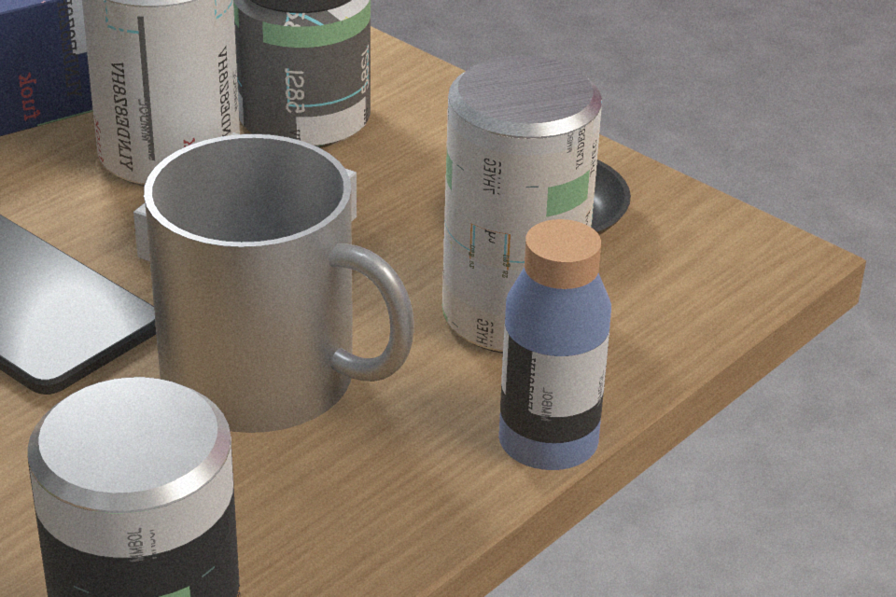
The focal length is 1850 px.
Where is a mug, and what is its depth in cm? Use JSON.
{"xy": [263, 295], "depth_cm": 75.2}
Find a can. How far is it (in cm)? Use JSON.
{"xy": [511, 178], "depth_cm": 78.2}
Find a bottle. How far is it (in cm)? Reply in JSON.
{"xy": [555, 349], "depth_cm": 74.2}
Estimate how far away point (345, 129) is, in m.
0.976
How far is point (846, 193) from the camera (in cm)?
235.5
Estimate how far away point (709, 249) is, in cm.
91.4
